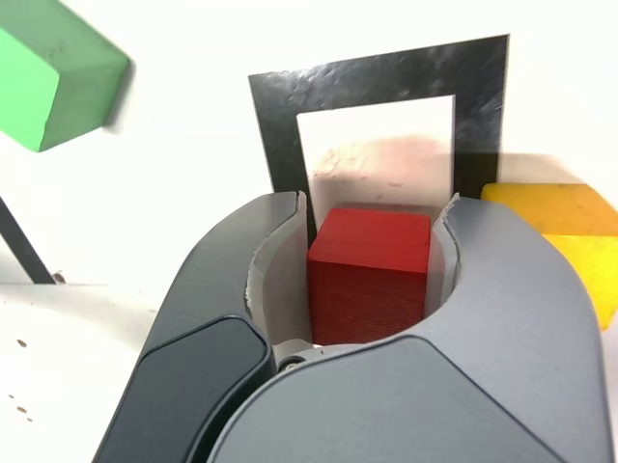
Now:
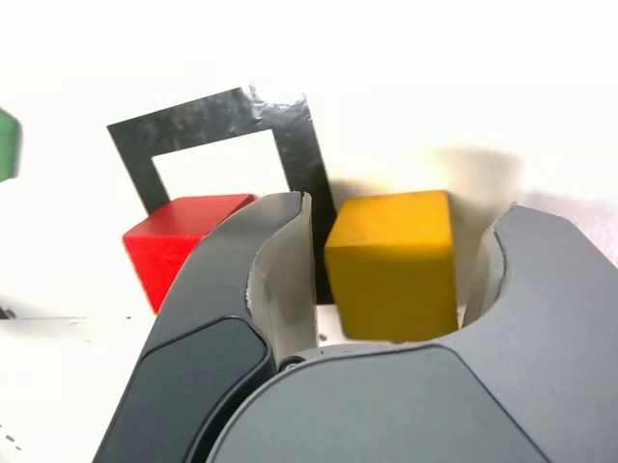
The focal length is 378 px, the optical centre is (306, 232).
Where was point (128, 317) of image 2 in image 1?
hidden
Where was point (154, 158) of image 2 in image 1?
[298, 116]
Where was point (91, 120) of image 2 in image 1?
[229, 66]
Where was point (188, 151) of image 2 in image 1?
[342, 111]
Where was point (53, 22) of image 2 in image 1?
out of view
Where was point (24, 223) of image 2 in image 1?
[105, 179]
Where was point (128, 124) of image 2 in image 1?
[275, 76]
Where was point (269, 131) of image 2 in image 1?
[451, 97]
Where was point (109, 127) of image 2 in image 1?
[250, 78]
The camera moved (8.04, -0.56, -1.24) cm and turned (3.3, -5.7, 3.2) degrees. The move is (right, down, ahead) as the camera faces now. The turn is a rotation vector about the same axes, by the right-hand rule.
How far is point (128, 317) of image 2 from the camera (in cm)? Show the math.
Match in image 1: hidden, so can't triangulate
Depth: about 23.7 cm
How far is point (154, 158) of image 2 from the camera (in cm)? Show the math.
Match in image 1: (298, 116)
Lens distortion: small
With the camera's turn undone = (298, 116) rotated by (-3.3, 5.7, -3.2) degrees = (330, 139)
Disparity in x = 330 - 154 = 176 px
Pixels from centre = 330 - 306 = 24 px
Depth = (focal length * move right - pixels from centre * move ahead) / disparity = (378 * 8.04 - 24 * (-1.24)) / 176 = (3039.12 - (-29.76)) / 176 = 3068.88 / 176 = 17.4 cm
